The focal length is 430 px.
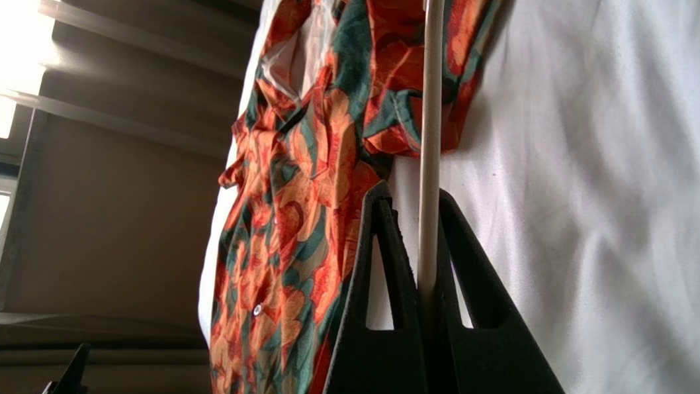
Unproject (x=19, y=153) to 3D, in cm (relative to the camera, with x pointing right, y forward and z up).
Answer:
(-99.7, 135.4, 13.1)

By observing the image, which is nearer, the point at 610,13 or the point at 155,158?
the point at 610,13

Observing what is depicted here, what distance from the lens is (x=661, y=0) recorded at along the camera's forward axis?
0.140 meters

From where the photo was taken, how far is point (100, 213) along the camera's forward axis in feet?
4.727

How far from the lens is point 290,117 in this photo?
19.62 inches

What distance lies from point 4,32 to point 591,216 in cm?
167.7

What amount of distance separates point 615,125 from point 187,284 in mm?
1613

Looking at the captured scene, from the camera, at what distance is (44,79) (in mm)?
1363

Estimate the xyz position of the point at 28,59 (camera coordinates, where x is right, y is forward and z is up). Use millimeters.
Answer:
(-959, 1347, 410)

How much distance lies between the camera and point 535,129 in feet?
0.616

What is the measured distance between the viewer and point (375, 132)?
279mm

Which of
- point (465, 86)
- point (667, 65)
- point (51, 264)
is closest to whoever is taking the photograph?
point (667, 65)

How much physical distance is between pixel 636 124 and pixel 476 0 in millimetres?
136

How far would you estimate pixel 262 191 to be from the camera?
57.7cm

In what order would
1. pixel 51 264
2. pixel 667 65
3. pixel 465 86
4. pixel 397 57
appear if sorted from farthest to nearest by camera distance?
pixel 51 264, pixel 397 57, pixel 465 86, pixel 667 65

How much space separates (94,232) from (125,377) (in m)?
0.486

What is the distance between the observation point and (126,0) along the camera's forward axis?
1442mm

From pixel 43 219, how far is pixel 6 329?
1.099ft

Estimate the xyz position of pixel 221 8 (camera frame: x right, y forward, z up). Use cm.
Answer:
(-45.2, 156.1, 66.4)

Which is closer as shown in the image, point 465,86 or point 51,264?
point 465,86

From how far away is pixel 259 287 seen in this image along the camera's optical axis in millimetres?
496

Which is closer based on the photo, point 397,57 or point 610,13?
point 610,13

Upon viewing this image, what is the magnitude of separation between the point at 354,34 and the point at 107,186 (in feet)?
4.492
